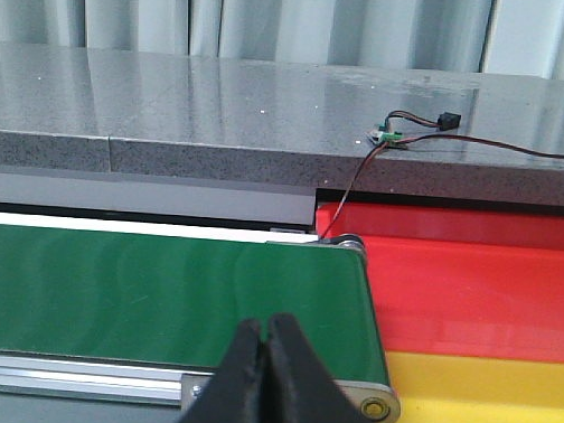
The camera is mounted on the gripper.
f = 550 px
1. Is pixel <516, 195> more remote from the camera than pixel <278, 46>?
no
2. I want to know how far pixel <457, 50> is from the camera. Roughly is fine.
around 113 centimeters
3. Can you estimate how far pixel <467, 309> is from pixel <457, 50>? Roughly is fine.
around 78 centimeters
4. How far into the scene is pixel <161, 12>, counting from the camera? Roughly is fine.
around 110 centimeters
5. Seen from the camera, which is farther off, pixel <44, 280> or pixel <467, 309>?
pixel <467, 309>
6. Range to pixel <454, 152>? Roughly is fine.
around 60 centimeters
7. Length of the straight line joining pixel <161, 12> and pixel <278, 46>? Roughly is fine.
around 25 centimeters
